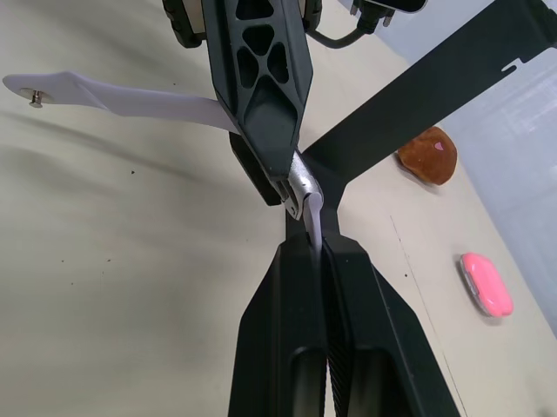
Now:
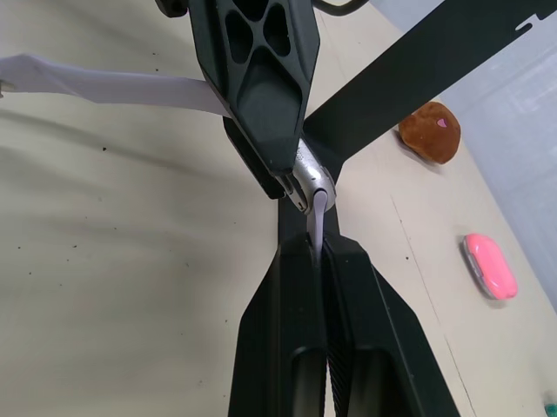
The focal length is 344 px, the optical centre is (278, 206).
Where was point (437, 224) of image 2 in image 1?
[435, 243]
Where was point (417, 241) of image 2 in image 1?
[415, 259]
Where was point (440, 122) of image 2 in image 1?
[438, 145]
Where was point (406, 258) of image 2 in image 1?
[405, 275]
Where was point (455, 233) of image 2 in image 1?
[452, 252]
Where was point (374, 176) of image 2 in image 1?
[375, 197]
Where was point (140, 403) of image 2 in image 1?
[168, 397]
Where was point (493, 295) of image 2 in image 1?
[489, 313]
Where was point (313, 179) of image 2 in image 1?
moved
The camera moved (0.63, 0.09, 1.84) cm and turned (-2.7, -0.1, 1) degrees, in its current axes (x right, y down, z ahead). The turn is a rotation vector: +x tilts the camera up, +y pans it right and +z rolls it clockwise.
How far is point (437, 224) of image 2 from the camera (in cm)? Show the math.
Same point in image 1: (435, 243)
Lens distortion: small
Without the rotation = (435, 243) rotated by (2.7, 0.1, -1) degrees = (436, 224)
Parallax in x = 436 − 437 = -1 px, too small to triangulate
Estimated depth ≈ 37.4 cm
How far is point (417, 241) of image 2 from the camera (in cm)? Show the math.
Same point in image 1: (415, 259)
Lens distortion: small
Without the rotation = (415, 259) rotated by (2.7, 0.1, -1) degrees = (416, 240)
Parallax in x = 416 − 417 = -1 px, too small to triangulate
Estimated depth ≈ 32.0 cm
